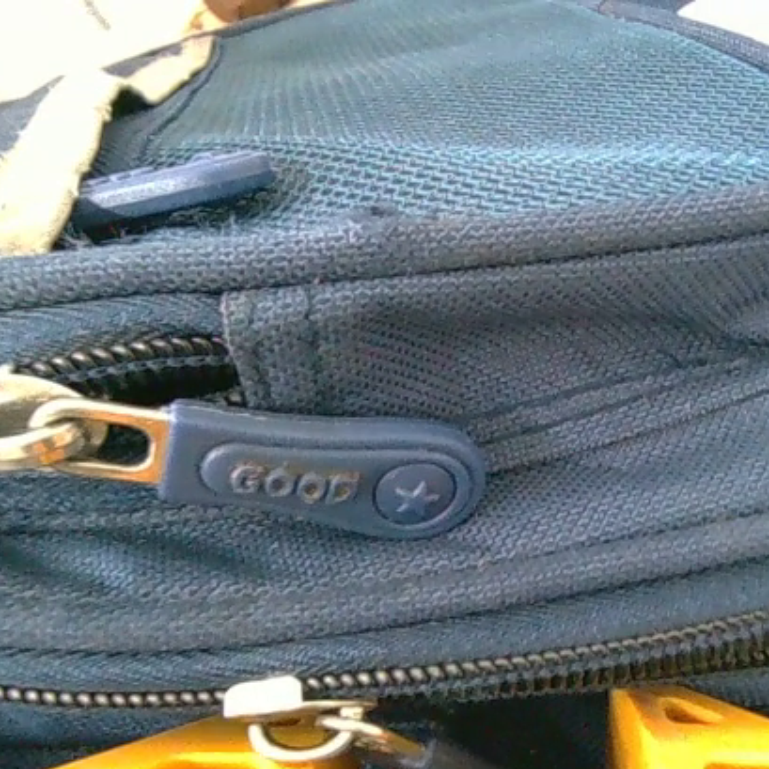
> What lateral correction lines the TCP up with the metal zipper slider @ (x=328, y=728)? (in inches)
left 0.7in
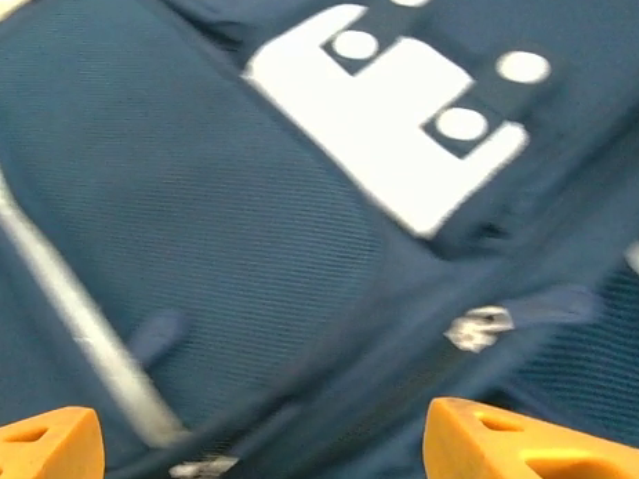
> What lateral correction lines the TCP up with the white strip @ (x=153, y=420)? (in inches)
left 1.4in
